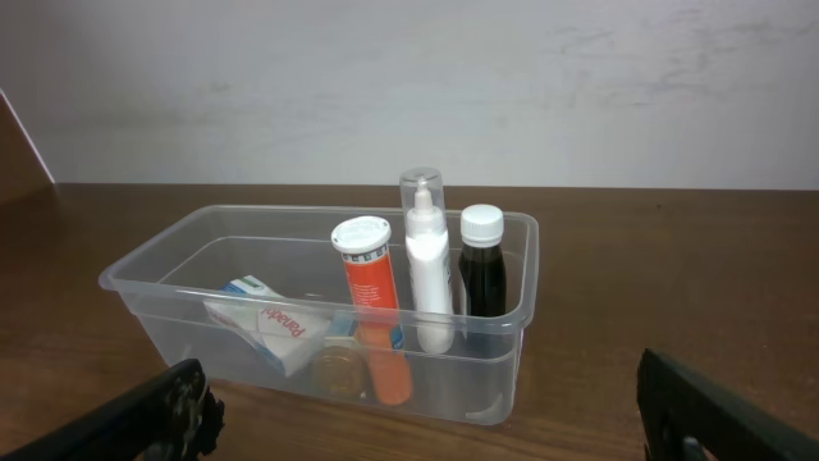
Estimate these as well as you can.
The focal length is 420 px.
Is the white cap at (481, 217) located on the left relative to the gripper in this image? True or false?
false
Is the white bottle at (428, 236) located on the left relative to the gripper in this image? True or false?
false
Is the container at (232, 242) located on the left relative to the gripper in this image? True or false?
true
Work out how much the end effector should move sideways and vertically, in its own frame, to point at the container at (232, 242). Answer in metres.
Shift 0.178 m left and 0.116 m down.
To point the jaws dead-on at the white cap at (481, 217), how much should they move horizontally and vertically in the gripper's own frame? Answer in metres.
Shift 0.052 m right and 0.042 m down.
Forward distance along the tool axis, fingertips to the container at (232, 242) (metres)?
That'd be 0.303 m.
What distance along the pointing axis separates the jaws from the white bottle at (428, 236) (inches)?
7.8 in or so.
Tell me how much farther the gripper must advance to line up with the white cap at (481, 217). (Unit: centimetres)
The white cap at (481, 217) is 19.6 cm ahead.
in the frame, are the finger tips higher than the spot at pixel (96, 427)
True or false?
True.
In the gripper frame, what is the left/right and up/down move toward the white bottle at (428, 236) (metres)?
Move 0.015 m right and 0.058 m down.
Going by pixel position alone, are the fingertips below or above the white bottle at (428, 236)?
The fingertips appear below the white bottle at (428, 236) in the shot.
